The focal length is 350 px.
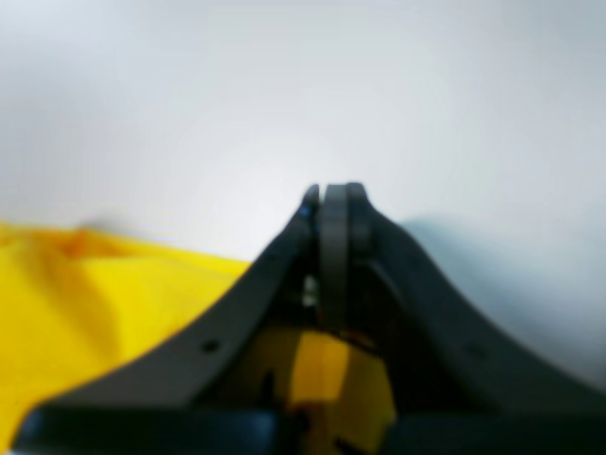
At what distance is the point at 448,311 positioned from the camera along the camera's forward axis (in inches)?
2.54

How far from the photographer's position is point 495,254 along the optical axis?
12.6cm

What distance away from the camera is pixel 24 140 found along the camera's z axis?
9.13 inches

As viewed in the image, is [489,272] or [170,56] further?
[170,56]

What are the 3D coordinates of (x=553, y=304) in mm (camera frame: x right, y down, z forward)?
(92, 28, 117)

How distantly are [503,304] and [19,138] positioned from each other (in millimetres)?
287

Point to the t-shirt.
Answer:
[63, 316]

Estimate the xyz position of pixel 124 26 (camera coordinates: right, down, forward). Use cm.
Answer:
(-10.1, -11.5, 20.9)

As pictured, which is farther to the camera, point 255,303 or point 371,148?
point 371,148

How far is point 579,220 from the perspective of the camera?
0.116 meters

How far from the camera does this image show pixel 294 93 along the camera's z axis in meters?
0.164

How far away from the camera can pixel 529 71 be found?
4.97 inches

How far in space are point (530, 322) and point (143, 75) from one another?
0.223 metres

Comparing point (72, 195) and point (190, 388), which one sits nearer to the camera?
point (190, 388)

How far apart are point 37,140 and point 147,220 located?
101 mm

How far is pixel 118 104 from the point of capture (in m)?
0.206

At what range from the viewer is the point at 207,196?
177 millimetres

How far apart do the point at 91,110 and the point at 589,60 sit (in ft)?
0.813
